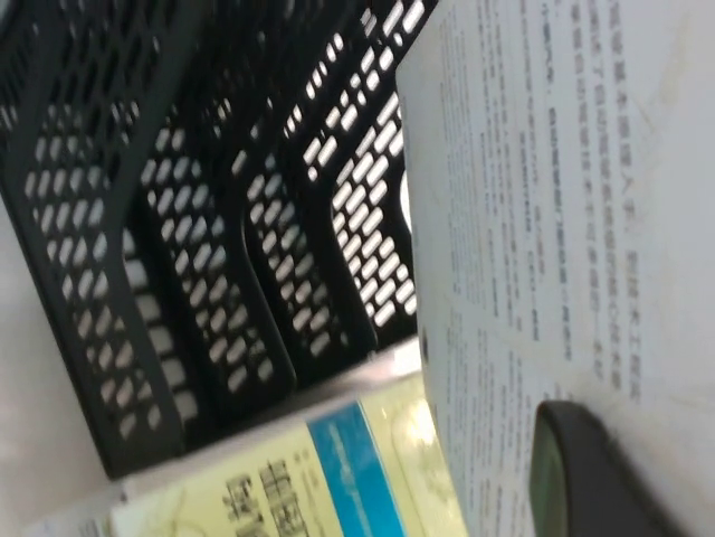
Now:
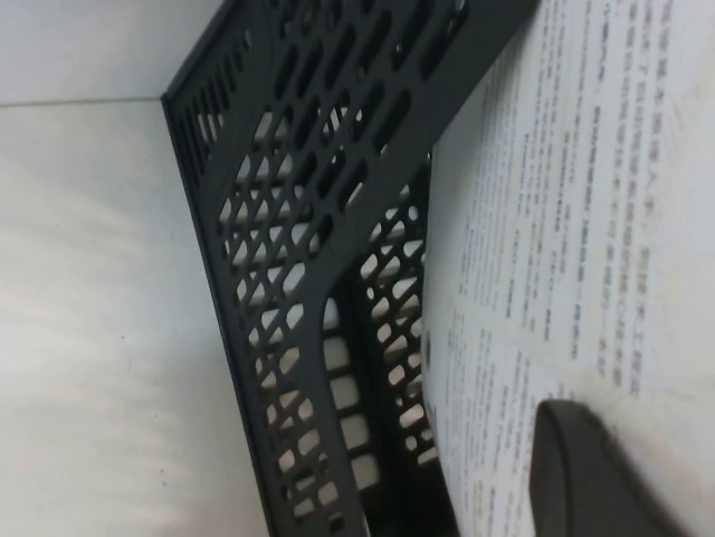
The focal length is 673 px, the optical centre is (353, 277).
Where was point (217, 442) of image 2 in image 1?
[53, 380]
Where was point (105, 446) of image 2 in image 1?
out of view
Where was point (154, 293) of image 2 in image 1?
out of view
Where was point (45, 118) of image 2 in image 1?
out of view
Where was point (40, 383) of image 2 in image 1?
out of view
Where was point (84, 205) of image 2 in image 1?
out of view
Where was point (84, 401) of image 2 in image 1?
out of view
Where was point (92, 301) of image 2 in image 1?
out of view
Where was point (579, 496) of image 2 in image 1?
on the gripper
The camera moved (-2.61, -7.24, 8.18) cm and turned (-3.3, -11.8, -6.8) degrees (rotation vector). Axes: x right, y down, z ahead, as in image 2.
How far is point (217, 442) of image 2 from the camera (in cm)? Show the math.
Same point in image 1: (53, 380)
Lens distortion: small
With the camera's turn undone = (53, 380) rotated by (3.3, 11.8, 6.8) degrees = (201, 309)
Parallax in y = 309 - 442 = -133 px
Pixels from centre = 309 - 277 = 32 px
Depth = (focal length * move down - pixels from centre * move ahead) / parallax = (673 * (-7.24) - 32 * 8.18) / (-133) = (-4872.52 - 261.76) / (-133) = -5134.28 / (-133) = 38.6 cm
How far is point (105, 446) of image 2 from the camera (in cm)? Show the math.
Same point in image 1: out of view, so can't triangulate
Depth ~ 36.0 cm
